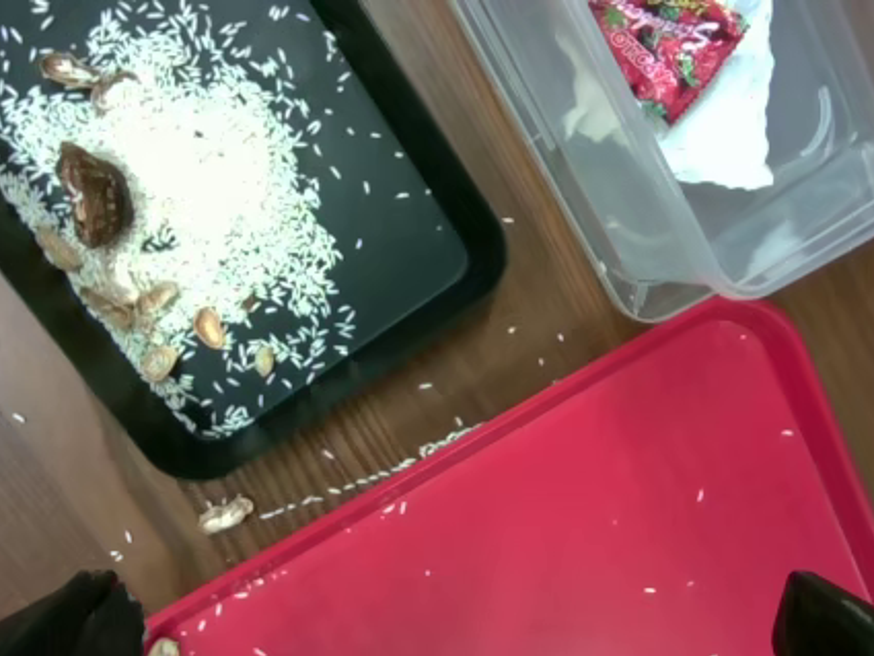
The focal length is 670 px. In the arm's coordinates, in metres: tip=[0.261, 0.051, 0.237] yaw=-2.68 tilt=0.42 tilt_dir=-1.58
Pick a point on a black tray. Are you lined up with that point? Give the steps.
Black tray: at (408, 295)
Where the gripper would land: (357, 399)
Error right in the picture ≈ 0.025 m
Error up in the picture ≈ 0.053 m
Picture right, in the arm's axes = (cos(yaw), sin(yaw)) = (cos(-2.68), sin(-2.68)) = (-0.895, -0.445)
Picture up, in the arm's axes = (-sin(yaw), cos(yaw)) = (0.445, -0.895)
Move = error right * picture right + error up * picture up = 0.025 * (-0.895, -0.445) + 0.053 * (0.445, -0.895) = (0.001, -0.059) m
Target = tip + move = (0.261, 0.051) + (0.001, -0.059) = (0.262, -0.008) m
Distance to move = sqrt(0.001^2 + (-0.059)^2) = 0.059 m
Lined up (within 0.02 m)? 0.059 >= 0.02, so no
